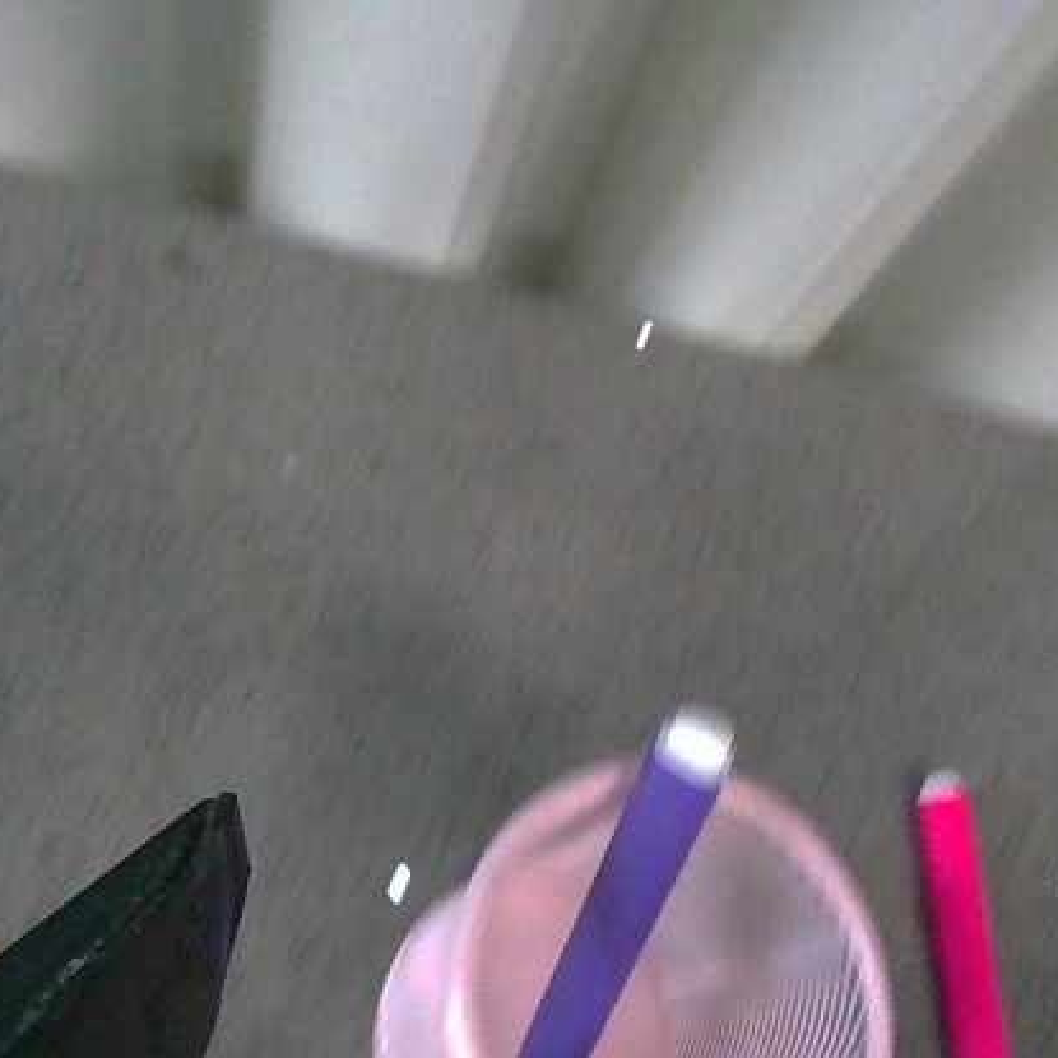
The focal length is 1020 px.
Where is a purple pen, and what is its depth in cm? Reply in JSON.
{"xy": [687, 766], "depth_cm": 18.0}
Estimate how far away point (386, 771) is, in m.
0.288
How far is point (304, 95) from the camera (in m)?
0.330
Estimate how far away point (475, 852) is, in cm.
28.5
